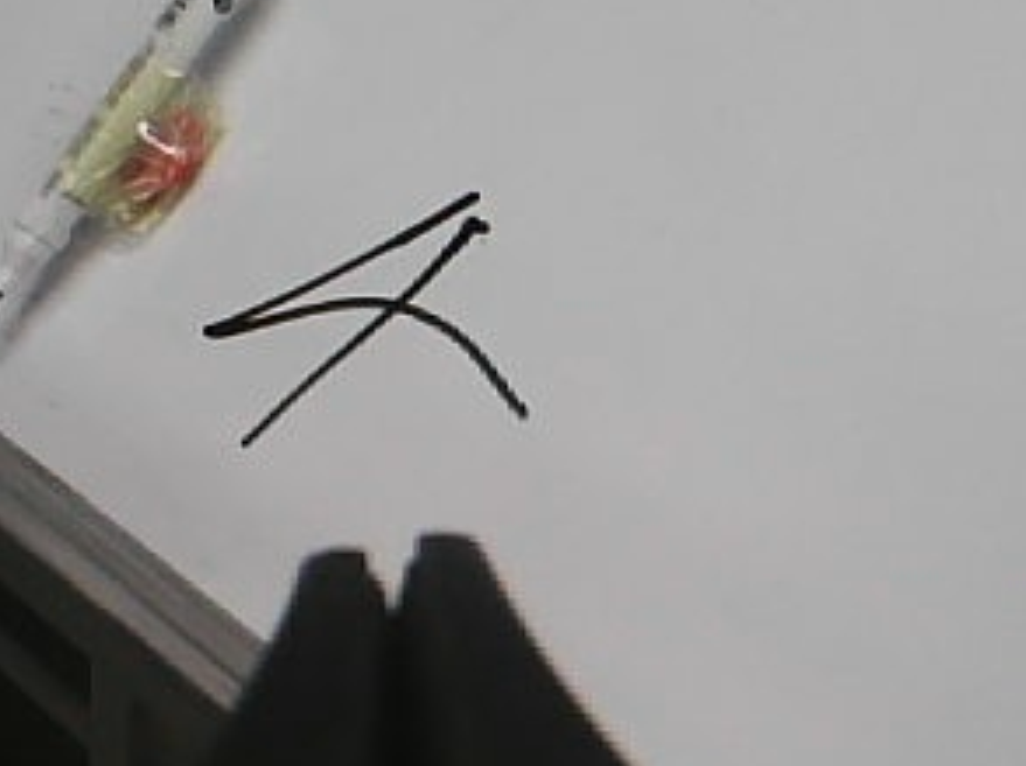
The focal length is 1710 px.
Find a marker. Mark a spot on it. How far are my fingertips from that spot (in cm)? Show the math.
Where the fingertips would meet: at (410, 673), depth ≈ 11.7 cm
Marker: at (141, 148), depth ≈ 46.6 cm
Forward = object depth - fingertip depth = 46.6 - 11.7 = 34.9 cm
Right of the fingertips ≈ -7.1 cm
Down from the fingertips ≈ -4.8 cm
Straight-line distance = √(forward² + right² + down²) = √(34.9² + (-7.1)² + (-4.8)²) = 35.9 cm
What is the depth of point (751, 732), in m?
0.348
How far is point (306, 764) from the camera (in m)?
0.085
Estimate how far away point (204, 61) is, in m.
0.494
